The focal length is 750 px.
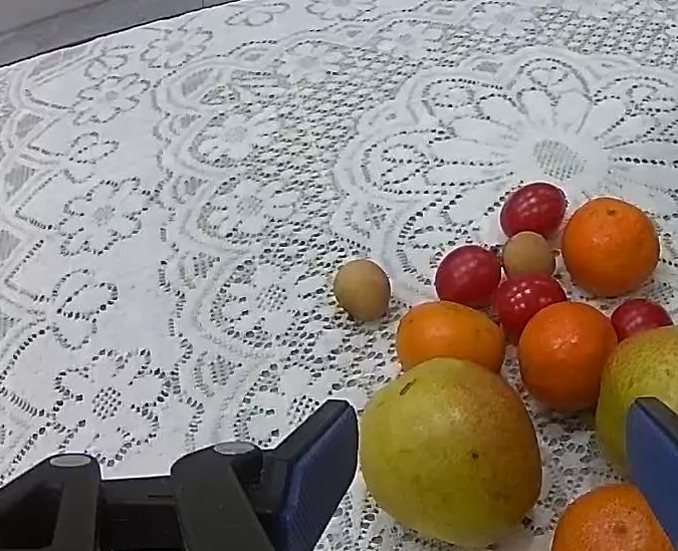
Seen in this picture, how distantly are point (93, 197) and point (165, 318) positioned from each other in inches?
4.92

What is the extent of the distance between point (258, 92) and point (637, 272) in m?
0.29

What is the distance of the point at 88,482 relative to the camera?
9.6cm

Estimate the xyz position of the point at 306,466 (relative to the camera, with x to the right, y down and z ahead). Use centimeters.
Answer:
(-0.6, 3.0, 11.7)

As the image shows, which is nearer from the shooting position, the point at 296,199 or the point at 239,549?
the point at 239,549

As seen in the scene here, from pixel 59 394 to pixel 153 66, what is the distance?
0.30 m

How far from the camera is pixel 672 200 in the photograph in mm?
377

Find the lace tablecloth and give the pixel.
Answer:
(166, 190)

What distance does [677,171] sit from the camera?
15.42 inches

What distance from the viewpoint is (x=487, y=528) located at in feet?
0.79

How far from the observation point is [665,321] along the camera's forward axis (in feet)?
0.97

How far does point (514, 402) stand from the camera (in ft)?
0.82

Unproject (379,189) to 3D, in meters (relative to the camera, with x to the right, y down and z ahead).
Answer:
(0.022, -0.048, 0.417)

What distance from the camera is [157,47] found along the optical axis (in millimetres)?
580

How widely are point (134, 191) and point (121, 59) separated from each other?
18.3 cm

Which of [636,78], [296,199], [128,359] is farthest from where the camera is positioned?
[636,78]

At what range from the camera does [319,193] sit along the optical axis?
42.3 centimetres

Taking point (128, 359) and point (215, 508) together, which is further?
point (128, 359)
